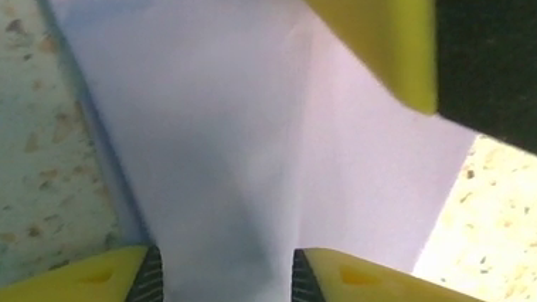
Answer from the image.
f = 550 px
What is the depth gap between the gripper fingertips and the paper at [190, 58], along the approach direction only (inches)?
0.6 inches

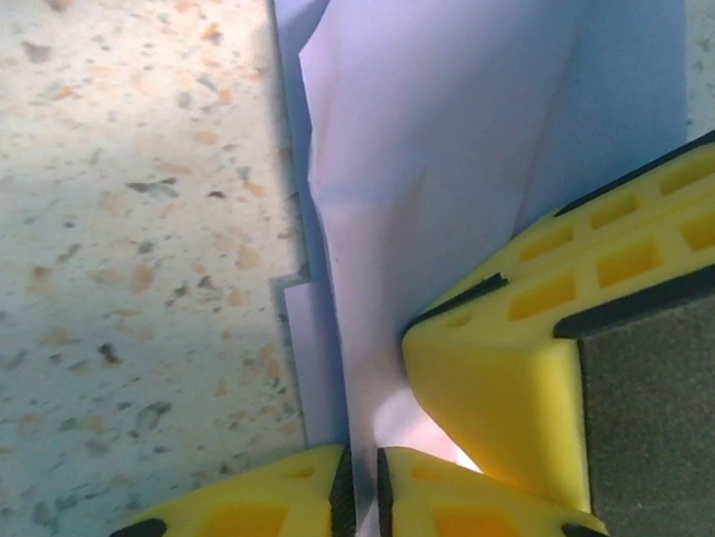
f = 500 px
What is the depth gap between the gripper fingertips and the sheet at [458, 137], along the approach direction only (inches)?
1.1 inches

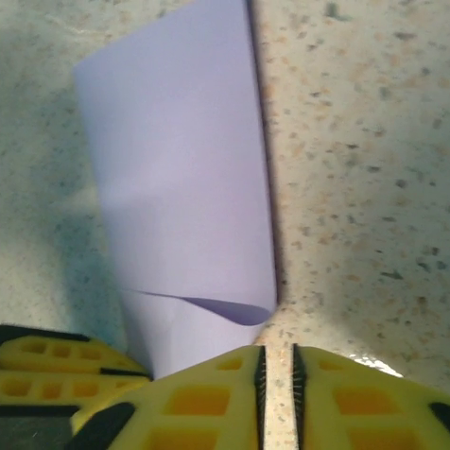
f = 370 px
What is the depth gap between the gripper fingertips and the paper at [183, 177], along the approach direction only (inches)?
2.5 inches

